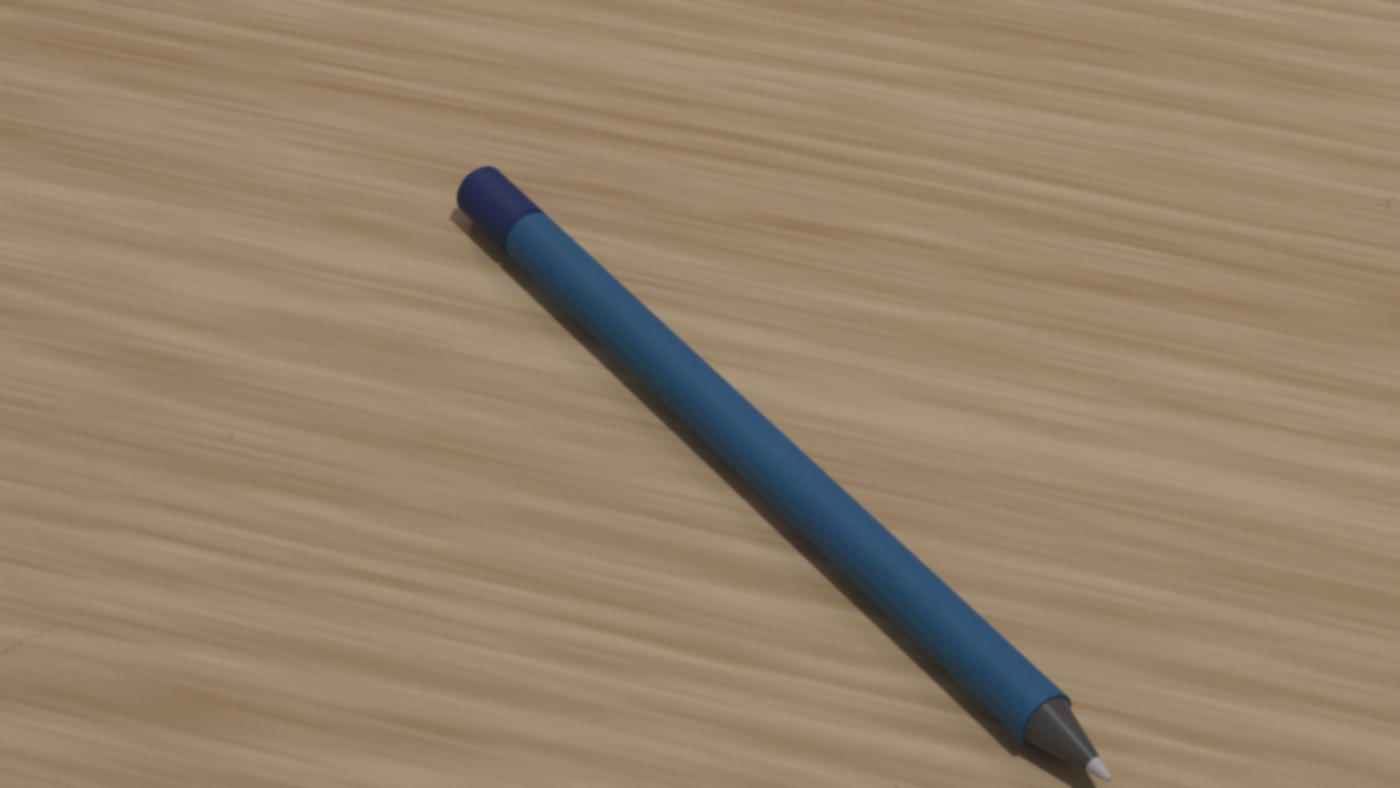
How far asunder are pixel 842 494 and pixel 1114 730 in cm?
4.7

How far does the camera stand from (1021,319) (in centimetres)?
48.6

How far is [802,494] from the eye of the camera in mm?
452

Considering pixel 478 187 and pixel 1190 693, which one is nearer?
pixel 1190 693

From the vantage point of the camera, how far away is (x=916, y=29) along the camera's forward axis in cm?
53.5

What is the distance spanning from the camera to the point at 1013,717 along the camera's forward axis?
426 millimetres

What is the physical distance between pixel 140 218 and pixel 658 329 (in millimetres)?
83

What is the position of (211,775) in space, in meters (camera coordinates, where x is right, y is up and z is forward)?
(-0.059, -0.046, 0.429)

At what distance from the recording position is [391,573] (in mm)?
454

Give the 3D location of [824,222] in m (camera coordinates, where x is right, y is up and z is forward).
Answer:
(0.018, 0.024, 0.502)

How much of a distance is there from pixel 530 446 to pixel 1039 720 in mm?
85

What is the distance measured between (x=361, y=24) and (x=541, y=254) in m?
0.070

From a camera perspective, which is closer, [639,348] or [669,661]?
[669,661]

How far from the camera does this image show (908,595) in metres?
0.438

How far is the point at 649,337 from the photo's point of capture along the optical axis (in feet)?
1.554

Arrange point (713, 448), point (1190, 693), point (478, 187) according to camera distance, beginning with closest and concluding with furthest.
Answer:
1. point (1190, 693)
2. point (713, 448)
3. point (478, 187)

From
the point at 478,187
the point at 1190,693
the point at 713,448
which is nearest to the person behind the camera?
the point at 1190,693

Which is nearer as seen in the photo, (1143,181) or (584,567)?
(584,567)

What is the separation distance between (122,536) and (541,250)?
0.071m

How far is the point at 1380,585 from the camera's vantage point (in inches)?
17.61

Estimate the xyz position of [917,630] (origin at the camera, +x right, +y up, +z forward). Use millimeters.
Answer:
(27, -29, 437)

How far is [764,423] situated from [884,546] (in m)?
0.027

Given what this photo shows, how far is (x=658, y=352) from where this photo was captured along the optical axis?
47.2 centimetres
